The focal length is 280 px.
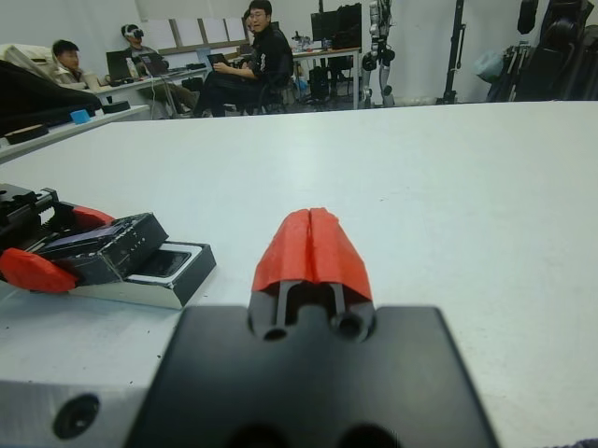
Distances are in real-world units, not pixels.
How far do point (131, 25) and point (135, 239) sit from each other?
3828 mm

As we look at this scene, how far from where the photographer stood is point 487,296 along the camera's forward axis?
0.576ft

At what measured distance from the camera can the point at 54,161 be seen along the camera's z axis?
0.526m

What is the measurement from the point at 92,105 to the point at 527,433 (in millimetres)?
1414

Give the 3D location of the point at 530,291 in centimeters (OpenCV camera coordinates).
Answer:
(14.1, 3.2, 17.6)

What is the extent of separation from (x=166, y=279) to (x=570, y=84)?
194.6cm

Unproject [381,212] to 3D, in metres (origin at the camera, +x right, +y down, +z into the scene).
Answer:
(0.072, -0.029, 0.272)

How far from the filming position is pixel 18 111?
0.859 meters

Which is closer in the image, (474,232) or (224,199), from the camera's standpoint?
(474,232)

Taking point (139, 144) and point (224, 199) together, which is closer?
point (224, 199)

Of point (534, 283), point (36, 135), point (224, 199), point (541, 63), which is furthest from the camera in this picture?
point (541, 63)

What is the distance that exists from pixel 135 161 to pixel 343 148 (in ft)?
1.178

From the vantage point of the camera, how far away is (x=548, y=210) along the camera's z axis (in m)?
0.252

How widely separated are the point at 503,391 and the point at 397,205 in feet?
0.609

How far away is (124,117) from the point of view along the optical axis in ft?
3.341

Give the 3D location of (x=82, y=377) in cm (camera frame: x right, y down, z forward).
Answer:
(-12.6, 7.6, 15.3)

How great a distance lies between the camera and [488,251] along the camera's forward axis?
21.2 centimetres

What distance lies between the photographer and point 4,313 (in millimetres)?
199

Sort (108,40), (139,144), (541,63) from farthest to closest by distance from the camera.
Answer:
(108,40)
(541,63)
(139,144)

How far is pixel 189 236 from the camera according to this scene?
26.3cm

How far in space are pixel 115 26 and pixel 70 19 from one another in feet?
1.458

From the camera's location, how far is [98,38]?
261.9 centimetres

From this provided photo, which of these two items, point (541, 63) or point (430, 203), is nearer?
point (430, 203)
